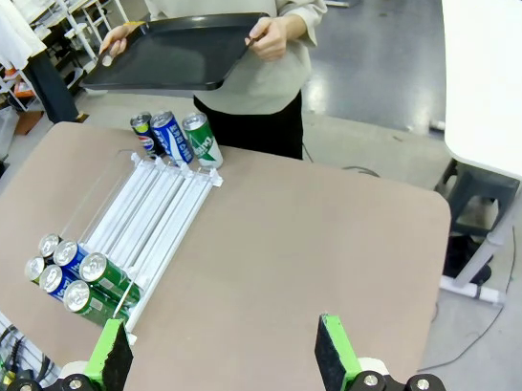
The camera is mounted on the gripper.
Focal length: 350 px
**Question:** For the black tray at pixel <188, 53> to reach the green aluminium can at pixel <197, 127>, which vertical direction in the image does it need to move?
**Answer:** down

**Question:** The gripper's maximum opening is 0.1 m. Is the green aluminium can at pixel <197, 127> narrow enough to go between the fingers?
**Answer:** yes

